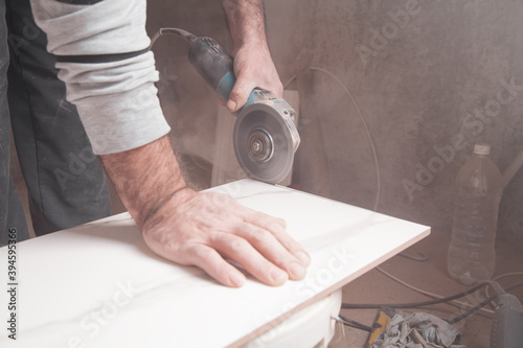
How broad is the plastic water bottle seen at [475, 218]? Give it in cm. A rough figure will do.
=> 10 cm.
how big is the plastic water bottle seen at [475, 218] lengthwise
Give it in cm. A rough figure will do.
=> 31 cm.
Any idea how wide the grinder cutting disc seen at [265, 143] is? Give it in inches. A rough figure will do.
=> 5 in.
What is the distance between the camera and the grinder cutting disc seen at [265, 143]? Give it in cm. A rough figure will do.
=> 74 cm.
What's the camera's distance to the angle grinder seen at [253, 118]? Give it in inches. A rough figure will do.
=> 30 in.
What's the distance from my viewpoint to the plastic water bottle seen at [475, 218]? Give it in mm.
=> 1139 mm.
